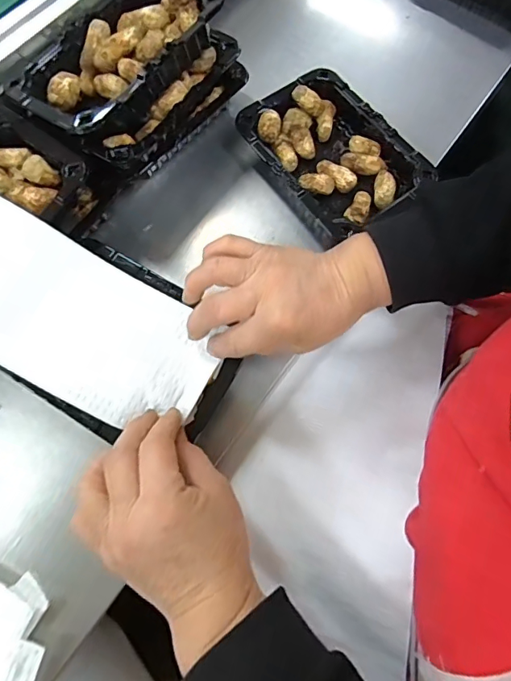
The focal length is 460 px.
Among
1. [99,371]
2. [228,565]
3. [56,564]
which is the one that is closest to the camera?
[228,565]

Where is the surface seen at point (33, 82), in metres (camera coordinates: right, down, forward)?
(-0.201, -0.238, 0.405)

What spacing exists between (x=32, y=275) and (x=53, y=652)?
27.5 centimetres

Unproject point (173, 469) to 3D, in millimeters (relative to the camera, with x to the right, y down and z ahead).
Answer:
(-47, 73, 320)

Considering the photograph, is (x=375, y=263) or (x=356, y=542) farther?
(x=356, y=542)

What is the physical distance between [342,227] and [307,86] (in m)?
0.175

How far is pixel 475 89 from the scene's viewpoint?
48.4 centimetres

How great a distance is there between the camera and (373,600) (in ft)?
1.250

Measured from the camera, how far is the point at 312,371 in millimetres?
437

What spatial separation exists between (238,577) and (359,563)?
0.109m

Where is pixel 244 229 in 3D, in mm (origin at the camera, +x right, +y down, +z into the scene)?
(-9, -116, 456)

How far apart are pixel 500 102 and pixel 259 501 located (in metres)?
0.529

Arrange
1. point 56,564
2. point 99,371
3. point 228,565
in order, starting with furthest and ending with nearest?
point 56,564
point 99,371
point 228,565

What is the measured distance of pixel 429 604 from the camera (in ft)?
0.829

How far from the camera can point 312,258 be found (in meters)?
0.347

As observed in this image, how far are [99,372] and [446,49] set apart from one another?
1.733 feet

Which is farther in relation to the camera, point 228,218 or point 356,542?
point 228,218

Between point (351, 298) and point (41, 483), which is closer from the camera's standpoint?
point (351, 298)

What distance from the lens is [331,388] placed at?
42.6cm

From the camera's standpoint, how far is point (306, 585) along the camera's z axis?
0.405m

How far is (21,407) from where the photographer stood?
1.457 feet

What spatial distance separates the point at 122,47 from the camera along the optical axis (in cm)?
37.4

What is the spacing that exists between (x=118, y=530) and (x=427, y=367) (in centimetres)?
26.4
